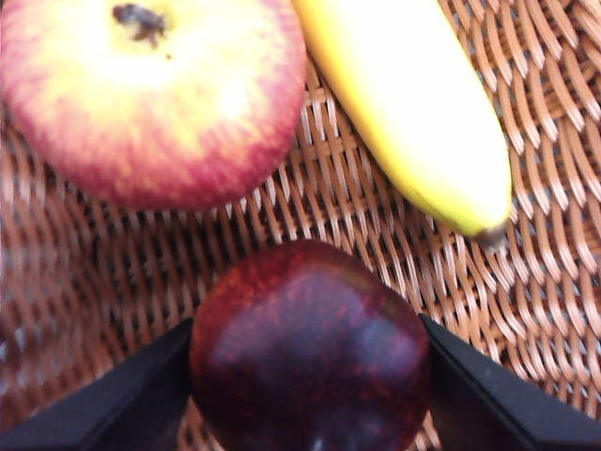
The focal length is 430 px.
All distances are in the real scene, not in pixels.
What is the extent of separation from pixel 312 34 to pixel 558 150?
81 mm

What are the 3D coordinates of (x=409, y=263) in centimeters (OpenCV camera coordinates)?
(3.8, 1.4, 15.7)

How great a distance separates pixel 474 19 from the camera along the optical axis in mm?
138

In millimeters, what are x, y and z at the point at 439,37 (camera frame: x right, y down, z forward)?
(36, -52, 117)

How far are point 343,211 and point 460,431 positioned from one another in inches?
3.21

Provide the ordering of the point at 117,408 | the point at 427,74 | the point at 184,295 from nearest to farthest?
the point at 117,408
the point at 427,74
the point at 184,295

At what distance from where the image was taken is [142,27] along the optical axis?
0.267 feet

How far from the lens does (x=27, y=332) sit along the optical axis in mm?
114

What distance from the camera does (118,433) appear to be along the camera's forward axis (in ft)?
0.264

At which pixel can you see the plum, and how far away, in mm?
(310, 348), 89 mm

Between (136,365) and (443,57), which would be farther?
(443,57)

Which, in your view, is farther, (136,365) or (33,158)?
(33,158)

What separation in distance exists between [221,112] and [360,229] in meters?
0.081

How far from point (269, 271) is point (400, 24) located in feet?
0.244

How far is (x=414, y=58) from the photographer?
0.116 m

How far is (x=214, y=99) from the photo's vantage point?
0.283 ft

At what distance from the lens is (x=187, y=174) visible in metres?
0.091

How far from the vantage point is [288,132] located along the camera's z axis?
0.341 feet
